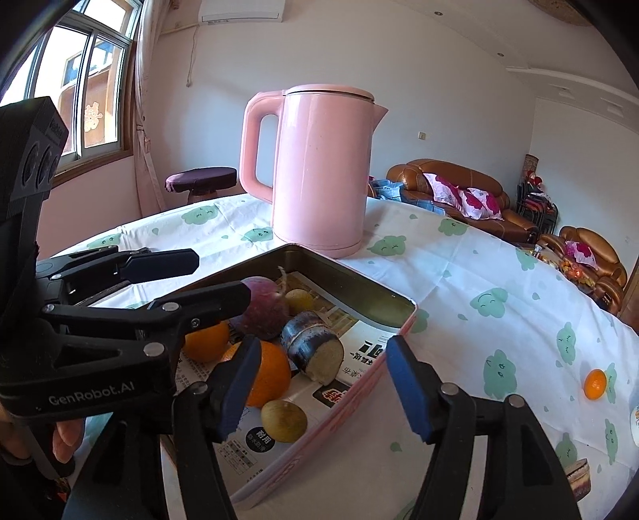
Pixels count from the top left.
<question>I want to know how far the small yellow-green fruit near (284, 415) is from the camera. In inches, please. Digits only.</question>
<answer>4.6</answer>
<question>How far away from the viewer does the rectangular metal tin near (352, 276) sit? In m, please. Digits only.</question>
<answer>0.227</answer>
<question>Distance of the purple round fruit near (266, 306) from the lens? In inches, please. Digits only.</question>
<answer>7.0</answer>
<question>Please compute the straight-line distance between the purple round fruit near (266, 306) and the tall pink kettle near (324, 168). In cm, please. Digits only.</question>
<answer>19.1</answer>
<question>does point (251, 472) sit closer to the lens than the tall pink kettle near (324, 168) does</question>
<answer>yep</answer>
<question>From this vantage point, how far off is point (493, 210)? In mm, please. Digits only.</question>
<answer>2320</answer>
